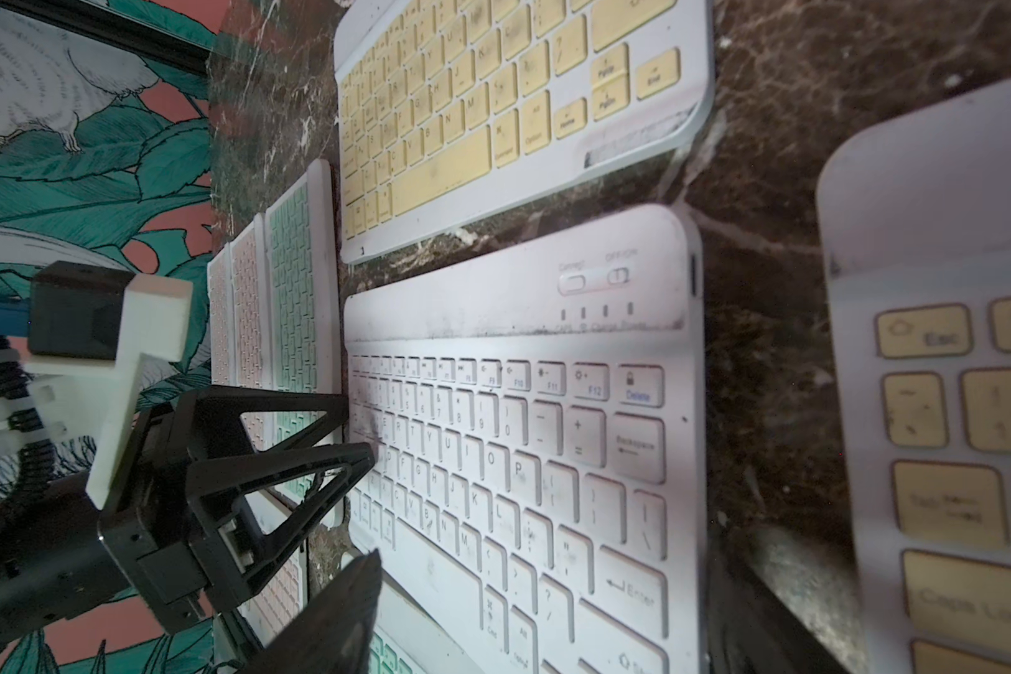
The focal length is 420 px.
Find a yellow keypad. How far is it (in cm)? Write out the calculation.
Position in the image: (973, 601)
Edges: (977, 644), (992, 564)
Size in pixels = √((992 - 977)² + (644 - 564)²) = 81 px
True size ≈ 1.6 cm
Depth = focal length · true size / size in pixels = 420 · 1.6 / 81 = 8.3 cm
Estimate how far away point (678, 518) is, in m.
0.103
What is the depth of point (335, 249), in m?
0.298
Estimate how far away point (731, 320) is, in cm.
11.4
